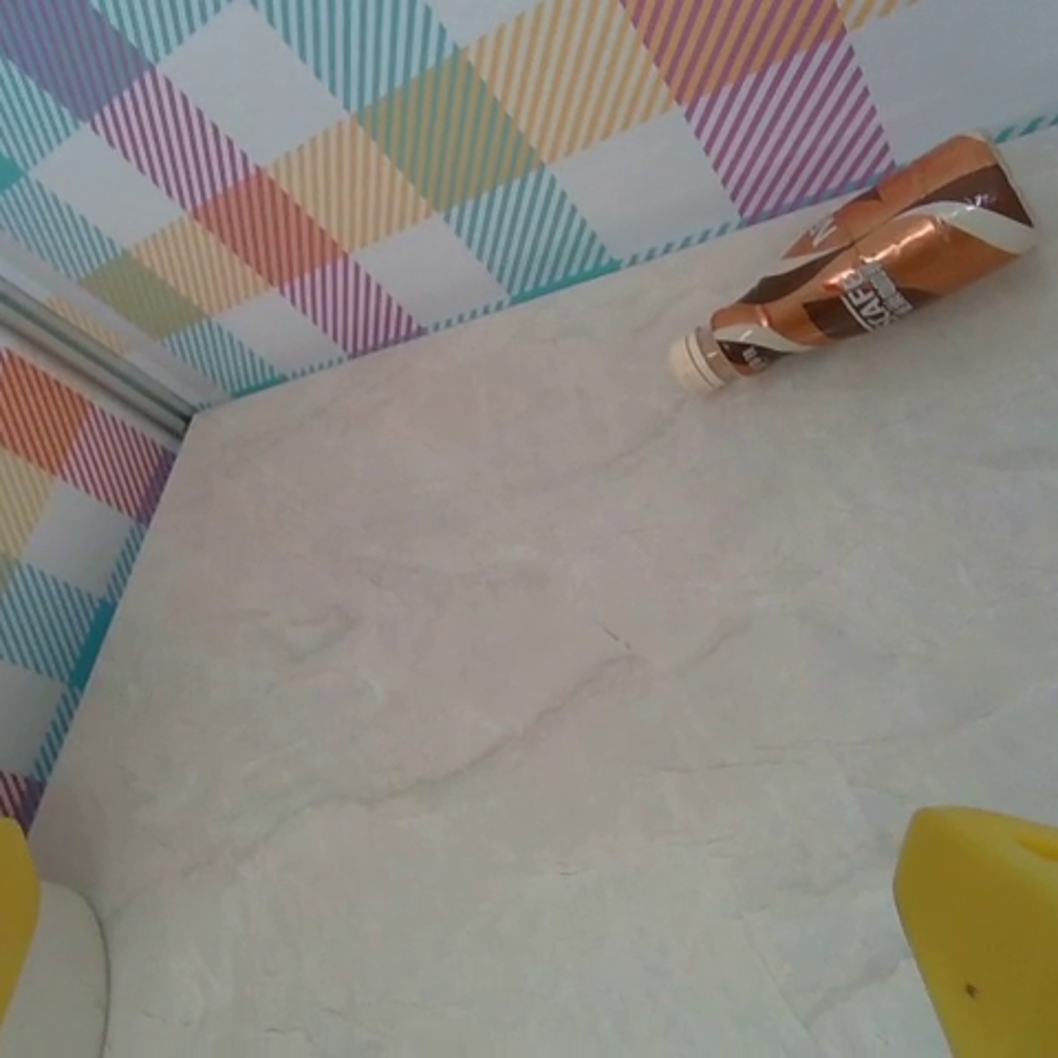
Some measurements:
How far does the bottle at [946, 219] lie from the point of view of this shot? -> About 0.357 m
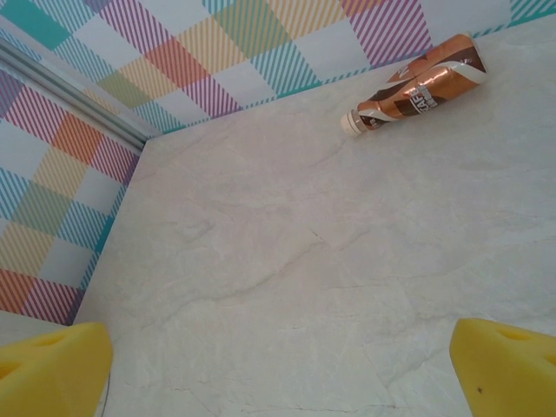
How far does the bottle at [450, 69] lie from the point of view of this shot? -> About 0.349 m
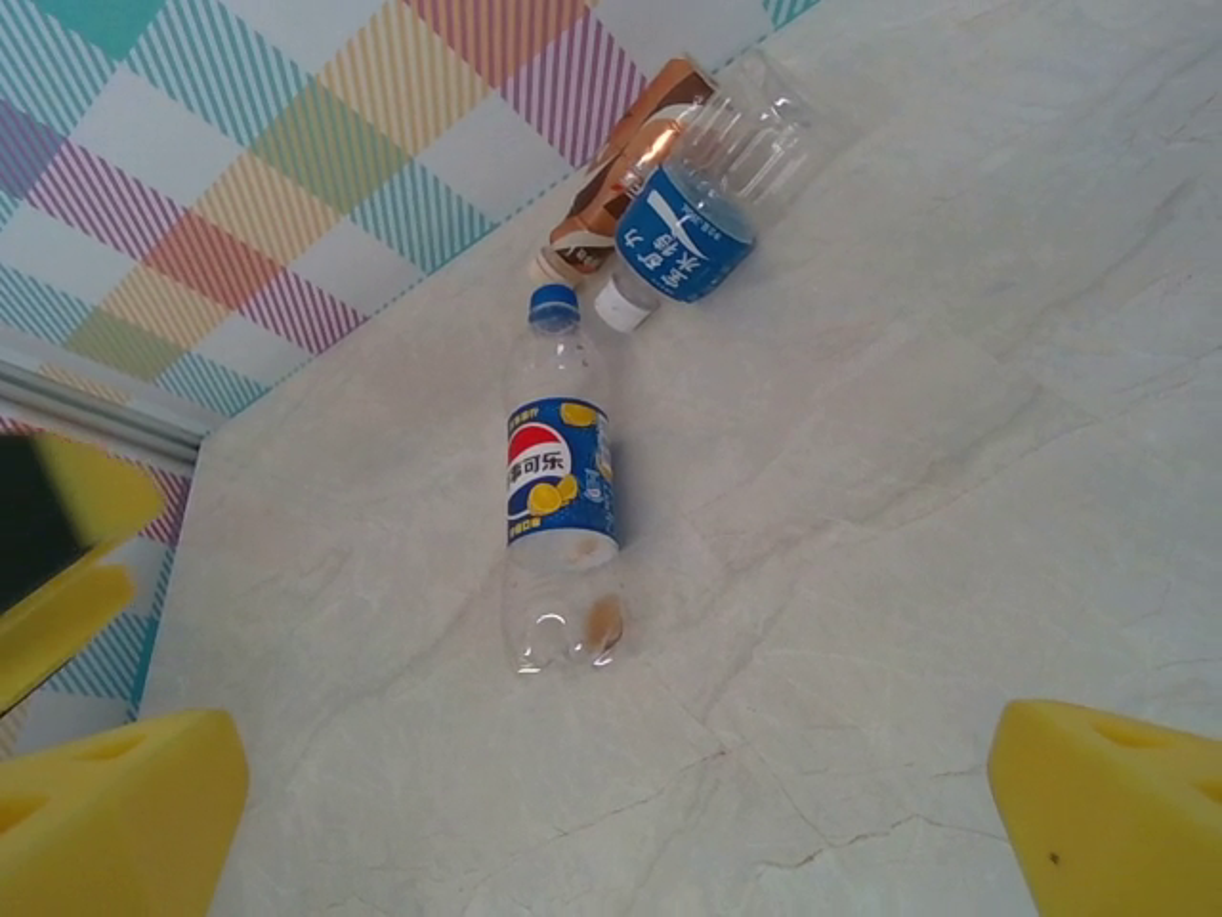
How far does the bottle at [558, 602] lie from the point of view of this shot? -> About 0.405 m
